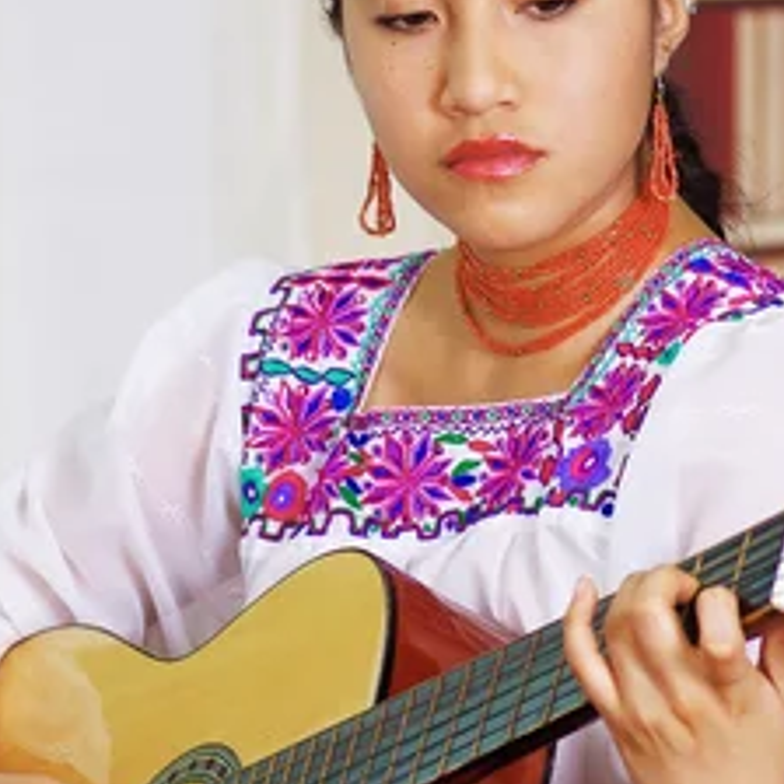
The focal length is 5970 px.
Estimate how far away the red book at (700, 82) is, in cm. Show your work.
Edges: (718, 4), (718, 174)
Physical size ≈ 19.7 cm
Size in the image = 174 - 4 = 170 px
Distance from the camera = focal length · physical size / size in the image = 5970 · 19.7 / 170 = 691.8 cm
